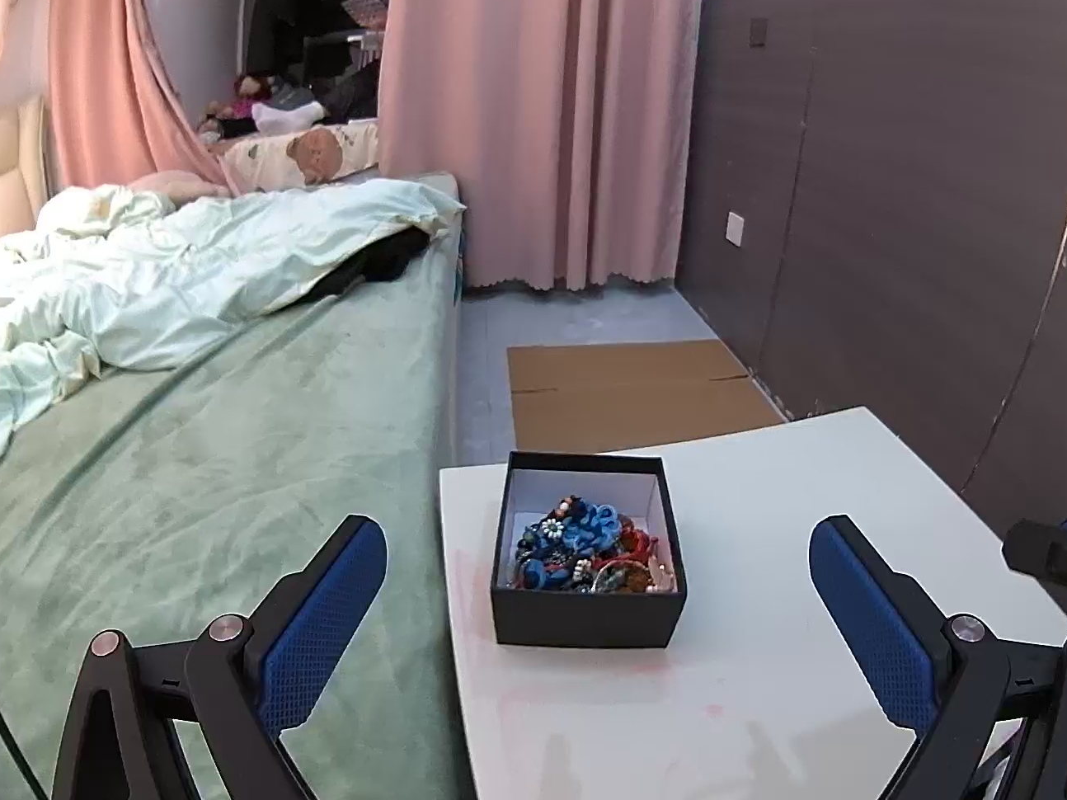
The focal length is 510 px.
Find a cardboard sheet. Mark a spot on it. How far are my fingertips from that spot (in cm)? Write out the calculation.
Where the fingertips would meet: pixel (593, 503), depth ≈ 13.1 cm
Cardboard sheet: pixel (588, 397), depth ≈ 129.7 cm
Forward = object depth − fingertip depth = 129.7 − 13.1 = 116.6 cm
Right of the fingertips ≈ -1.6 cm
Down from the fingertips ≈ 3.5 cm
Total distance = √(forward² + right² + down²) = √(116.6² + (-1.6)² + 3.5²) = 116.7 cm
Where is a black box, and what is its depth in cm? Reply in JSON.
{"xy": [528, 618], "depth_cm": 25.1}
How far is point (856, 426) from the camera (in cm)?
47.5
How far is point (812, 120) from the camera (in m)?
1.023
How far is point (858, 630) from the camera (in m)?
0.078
